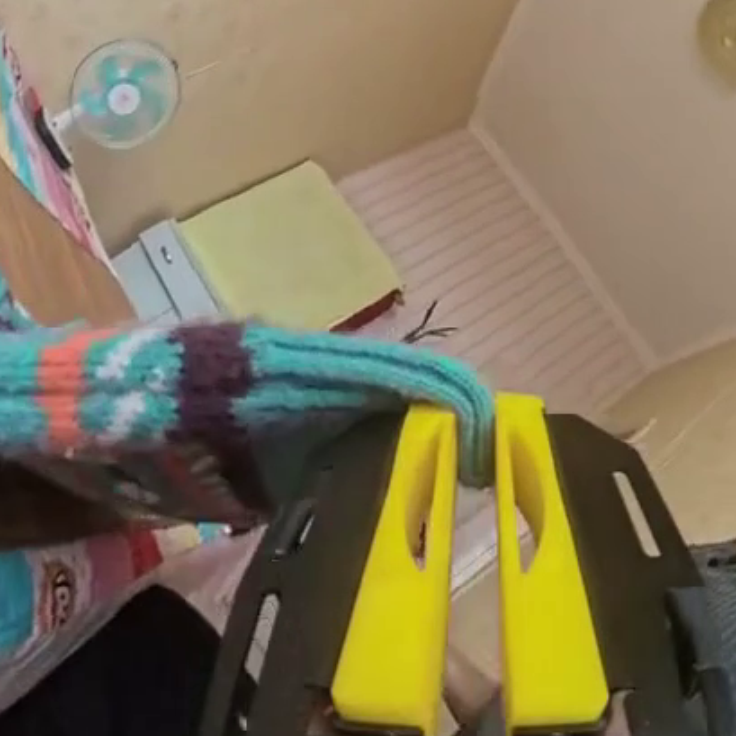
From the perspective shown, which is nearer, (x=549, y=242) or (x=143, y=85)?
(x=143, y=85)

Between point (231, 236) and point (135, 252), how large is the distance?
0.616 metres

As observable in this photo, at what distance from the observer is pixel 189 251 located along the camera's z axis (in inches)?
120.41

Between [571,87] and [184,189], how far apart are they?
8.655ft

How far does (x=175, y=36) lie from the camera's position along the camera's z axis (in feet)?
6.552

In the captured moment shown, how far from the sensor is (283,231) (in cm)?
332.2

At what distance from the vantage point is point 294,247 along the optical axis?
10.865 ft

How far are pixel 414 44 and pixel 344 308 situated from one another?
1.769 metres

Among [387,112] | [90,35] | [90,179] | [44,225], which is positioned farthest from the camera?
[387,112]

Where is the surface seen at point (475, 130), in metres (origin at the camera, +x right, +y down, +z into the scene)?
(0.884, -2.135, 4.211)

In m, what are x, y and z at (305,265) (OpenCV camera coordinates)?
(-0.418, -0.660, 3.293)

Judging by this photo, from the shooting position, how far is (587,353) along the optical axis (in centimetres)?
389.3

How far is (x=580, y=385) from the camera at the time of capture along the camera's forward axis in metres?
3.802

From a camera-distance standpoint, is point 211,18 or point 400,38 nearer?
point 211,18

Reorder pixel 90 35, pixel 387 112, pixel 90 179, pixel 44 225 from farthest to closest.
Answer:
pixel 387 112, pixel 90 179, pixel 90 35, pixel 44 225

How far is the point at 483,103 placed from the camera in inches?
155.17

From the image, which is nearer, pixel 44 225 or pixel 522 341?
pixel 44 225

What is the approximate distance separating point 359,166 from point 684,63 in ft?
8.203

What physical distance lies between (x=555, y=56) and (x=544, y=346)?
86.33 inches

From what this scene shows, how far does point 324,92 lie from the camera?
2.940 meters

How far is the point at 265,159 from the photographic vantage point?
3.222m

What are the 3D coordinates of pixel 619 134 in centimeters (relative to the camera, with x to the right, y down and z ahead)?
(161.1, -161.6, 292.7)

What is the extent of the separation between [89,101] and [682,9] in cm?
288.4
